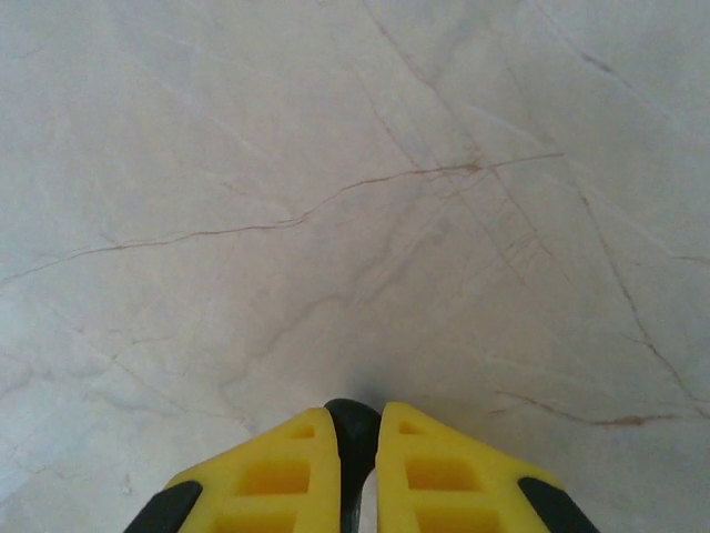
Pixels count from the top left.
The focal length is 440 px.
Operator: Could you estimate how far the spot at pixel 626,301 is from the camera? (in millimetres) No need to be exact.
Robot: 73
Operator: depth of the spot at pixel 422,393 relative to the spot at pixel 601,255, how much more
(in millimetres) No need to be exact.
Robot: 22
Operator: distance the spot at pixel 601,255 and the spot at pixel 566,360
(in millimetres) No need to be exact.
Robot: 21
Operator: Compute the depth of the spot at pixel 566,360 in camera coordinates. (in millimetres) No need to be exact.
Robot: 80
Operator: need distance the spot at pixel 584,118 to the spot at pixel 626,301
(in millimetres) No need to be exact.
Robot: 31
